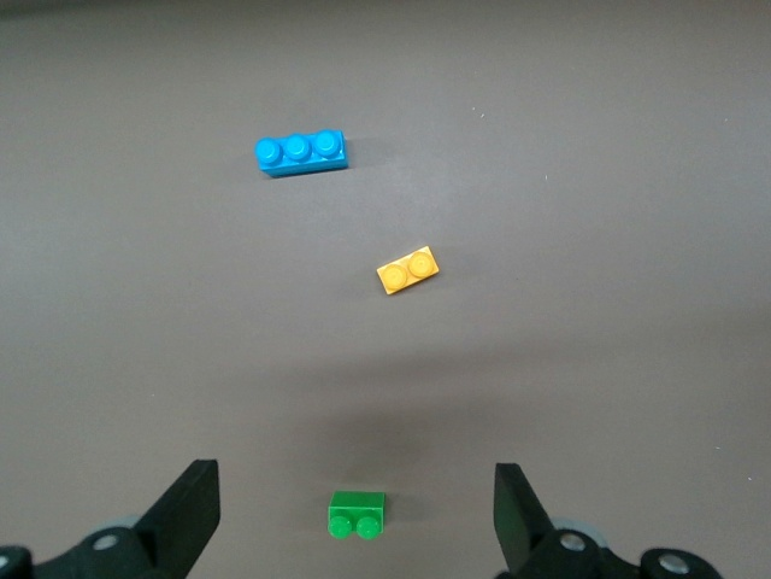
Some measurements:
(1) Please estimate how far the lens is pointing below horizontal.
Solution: 86 degrees.
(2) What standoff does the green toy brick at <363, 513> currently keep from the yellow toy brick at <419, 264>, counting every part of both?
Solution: 24 cm.
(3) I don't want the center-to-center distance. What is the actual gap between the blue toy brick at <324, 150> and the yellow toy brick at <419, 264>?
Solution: 12 cm.
